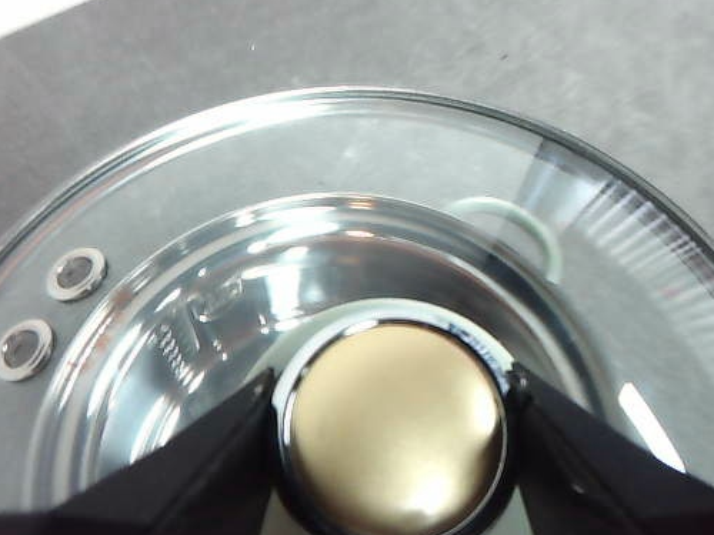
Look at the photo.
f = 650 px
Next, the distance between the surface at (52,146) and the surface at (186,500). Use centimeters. 46.6 cm
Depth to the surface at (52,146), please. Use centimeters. 50.0 cm
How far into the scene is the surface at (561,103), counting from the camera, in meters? 0.555 m
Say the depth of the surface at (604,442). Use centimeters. 11.0 cm
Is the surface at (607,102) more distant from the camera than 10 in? yes
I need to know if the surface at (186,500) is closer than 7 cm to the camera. no
